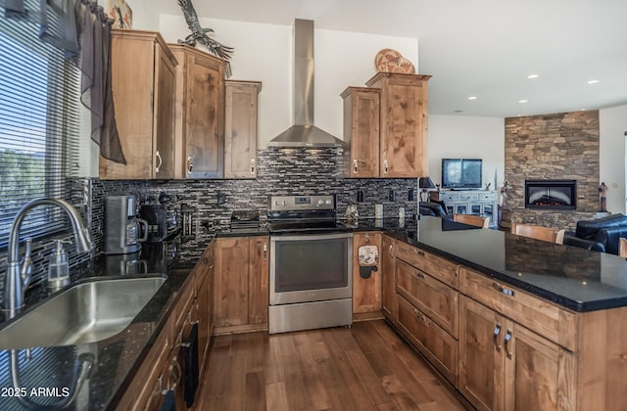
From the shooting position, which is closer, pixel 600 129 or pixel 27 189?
pixel 27 189

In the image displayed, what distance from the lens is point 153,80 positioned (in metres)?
1.98

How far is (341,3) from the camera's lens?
9.97 feet

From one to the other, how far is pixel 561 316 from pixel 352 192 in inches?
98.5

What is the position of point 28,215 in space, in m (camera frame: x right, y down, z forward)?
(-1.26, 0.05, 1.44)

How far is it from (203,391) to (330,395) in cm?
82

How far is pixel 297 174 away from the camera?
11.5 ft

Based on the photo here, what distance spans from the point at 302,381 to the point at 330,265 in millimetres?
1023

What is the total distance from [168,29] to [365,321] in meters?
3.47

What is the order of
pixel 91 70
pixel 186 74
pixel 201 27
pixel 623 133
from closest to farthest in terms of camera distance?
pixel 91 70 → pixel 186 74 → pixel 201 27 → pixel 623 133

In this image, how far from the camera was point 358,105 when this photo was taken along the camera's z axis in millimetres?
3342

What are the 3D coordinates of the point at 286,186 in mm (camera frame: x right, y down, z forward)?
(-289, -205, 3477)

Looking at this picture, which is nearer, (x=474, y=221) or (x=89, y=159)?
(x=89, y=159)

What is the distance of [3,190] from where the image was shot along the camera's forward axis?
1.26 m

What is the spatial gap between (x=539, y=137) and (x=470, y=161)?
5.78 ft

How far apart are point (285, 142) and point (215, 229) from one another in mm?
1067

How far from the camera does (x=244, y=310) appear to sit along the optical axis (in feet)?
9.37

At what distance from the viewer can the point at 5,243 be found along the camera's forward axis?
4.19 ft

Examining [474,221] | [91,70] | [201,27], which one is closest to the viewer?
[91,70]

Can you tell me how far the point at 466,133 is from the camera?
28.3 feet

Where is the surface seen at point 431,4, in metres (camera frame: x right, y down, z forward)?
(1.10, -1.88, 3.02)

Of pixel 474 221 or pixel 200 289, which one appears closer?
pixel 200 289

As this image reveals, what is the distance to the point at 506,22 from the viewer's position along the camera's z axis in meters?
3.38
